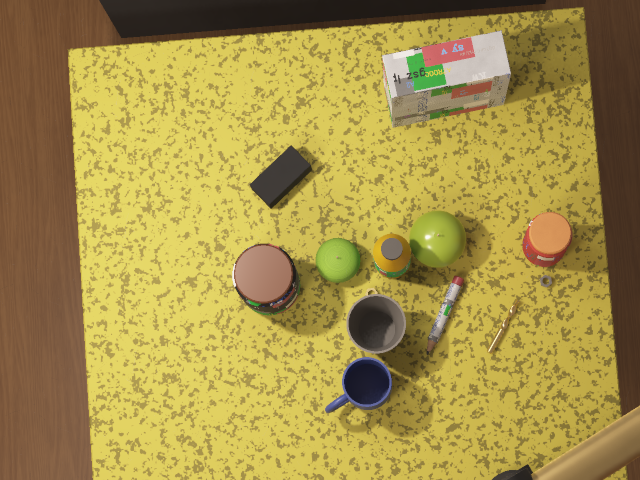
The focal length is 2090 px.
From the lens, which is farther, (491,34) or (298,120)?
(298,120)

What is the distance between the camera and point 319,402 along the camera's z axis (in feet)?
9.935

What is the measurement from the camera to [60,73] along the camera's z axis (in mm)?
3887

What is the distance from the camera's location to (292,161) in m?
3.031

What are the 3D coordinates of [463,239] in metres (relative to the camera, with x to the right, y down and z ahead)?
(0.206, -0.001, 2.995)

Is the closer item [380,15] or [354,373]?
[354,373]

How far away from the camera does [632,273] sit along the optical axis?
3.795 meters

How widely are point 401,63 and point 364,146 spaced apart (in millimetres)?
240

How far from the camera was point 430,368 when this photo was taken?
119.22 inches

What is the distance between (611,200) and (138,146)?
1082 mm

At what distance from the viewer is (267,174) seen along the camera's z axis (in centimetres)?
303.0

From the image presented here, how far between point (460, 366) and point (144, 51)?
66.1cm

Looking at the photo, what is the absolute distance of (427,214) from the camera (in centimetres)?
300.0

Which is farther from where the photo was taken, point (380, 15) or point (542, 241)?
point (380, 15)

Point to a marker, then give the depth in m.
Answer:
(444,312), 3.022 m

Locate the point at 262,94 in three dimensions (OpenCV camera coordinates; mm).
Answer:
(-85, -215, 3091)

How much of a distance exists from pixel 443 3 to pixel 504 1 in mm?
114

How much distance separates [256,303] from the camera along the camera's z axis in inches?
114.89
